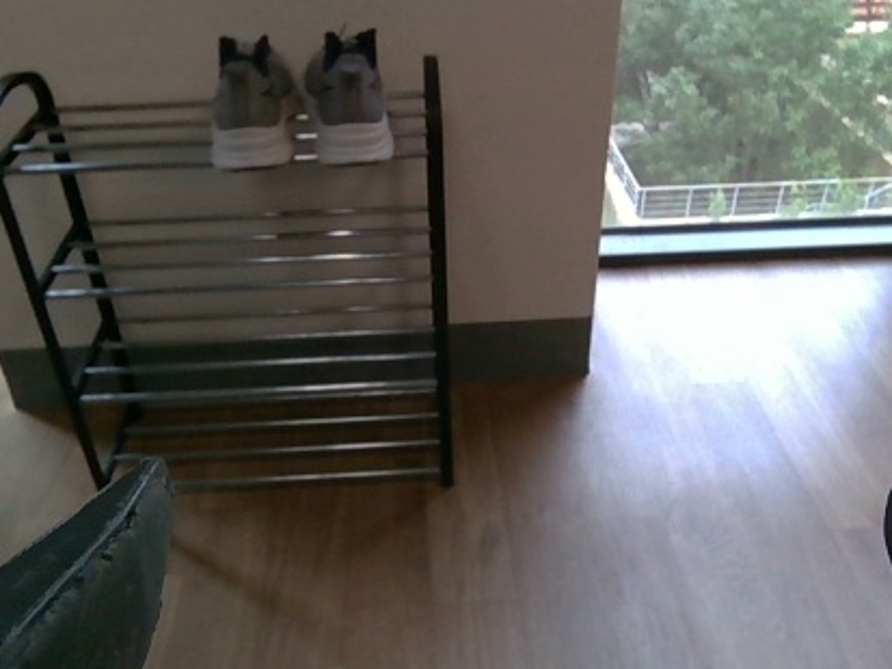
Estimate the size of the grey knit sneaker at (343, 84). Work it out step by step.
Physical span ≈ 13.8 cm
Endpoints: (336, 34), (356, 162)
Span in pixels = √((356 − 336)² + (162 − 34)²) = 130 px
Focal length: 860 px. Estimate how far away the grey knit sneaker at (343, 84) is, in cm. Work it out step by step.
Distance = focal length × physical span ÷ span in pixels = 860 × 13.8 ÷ 130 = 91.3 cm
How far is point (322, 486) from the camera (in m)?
1.14
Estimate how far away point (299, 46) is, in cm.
103.6
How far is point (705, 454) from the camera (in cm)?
119.9
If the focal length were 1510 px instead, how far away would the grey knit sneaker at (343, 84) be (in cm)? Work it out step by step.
Distance = focal length × physical span ÷ span in pixels = 1510 × 13.8 ÷ 130 = 160.3 cm
